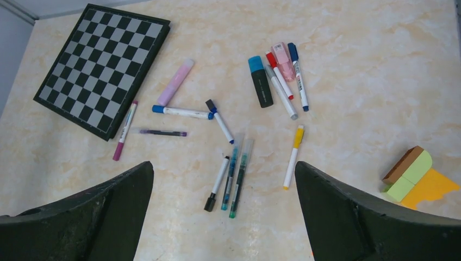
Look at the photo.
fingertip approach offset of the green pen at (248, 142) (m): 0.187
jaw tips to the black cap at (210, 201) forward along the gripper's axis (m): 0.097
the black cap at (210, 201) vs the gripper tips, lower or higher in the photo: lower
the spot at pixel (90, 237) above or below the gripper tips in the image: below
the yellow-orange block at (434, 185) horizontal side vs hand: right
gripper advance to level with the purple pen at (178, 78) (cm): 33.9
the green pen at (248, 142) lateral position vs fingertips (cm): right by 3.8
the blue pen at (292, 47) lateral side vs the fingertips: right
